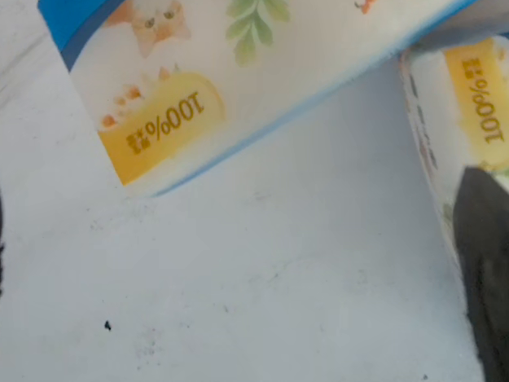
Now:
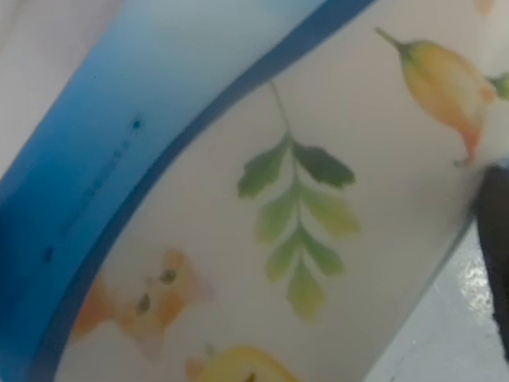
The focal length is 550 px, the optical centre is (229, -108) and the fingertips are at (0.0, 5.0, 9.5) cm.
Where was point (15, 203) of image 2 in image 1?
out of view
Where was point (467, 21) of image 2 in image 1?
out of view
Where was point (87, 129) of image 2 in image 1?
out of view
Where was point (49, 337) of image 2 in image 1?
[91, 19]
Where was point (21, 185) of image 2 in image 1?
out of view
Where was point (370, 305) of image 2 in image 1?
[280, 70]
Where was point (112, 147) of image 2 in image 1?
out of view
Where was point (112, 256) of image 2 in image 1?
out of view
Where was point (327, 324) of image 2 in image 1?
[253, 74]
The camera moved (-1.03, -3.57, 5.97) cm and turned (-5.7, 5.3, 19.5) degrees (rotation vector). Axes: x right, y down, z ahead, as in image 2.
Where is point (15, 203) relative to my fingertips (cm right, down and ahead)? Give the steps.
In image 1: out of view, so can't triangulate
Estimated depth ≈ 9.4 cm
Right of the camera ≈ -3.7 cm
Down from the camera ≈ 5.0 cm
Offset = (right, down, depth) − fingertips = (-3.7, 5.0, 9.4) − (0.0, 5.0, 9.5) = (-3.7, 0.0, -0.1) cm
Is that point where the fingertips would close? maybe
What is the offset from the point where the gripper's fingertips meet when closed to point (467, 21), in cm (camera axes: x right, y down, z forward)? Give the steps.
In image 1: out of view, so can't triangulate
Estimated depth ≈ 8.1 cm
Right of the camera = (x − centre x) × depth ÷ focal length = (467 − 229) × 8.1 ÷ 550 = 3.5 cm
Down from the camera = (y − centre y) × depth ÷ focal length = (21 − (-108)) × 8.1 ÷ 550 = 1.9 cm
Offset = (right, down, depth) − fingertips = (3.5, 1.9, 8.1) − (0.0, 5.0, 9.5) = (3.5, -3.1, -1.4) cm
Is that point where the fingertips would close? no
